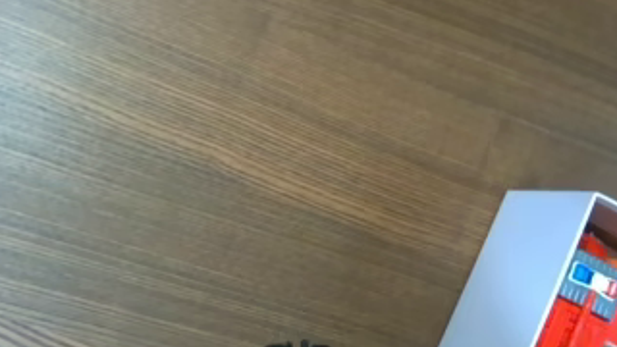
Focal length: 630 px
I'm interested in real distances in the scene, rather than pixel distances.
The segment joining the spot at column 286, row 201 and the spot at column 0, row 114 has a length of 0.172 meters.
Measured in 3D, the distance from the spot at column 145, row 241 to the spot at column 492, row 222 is 0.216 meters.
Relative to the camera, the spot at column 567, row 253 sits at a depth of 0.313 meters.
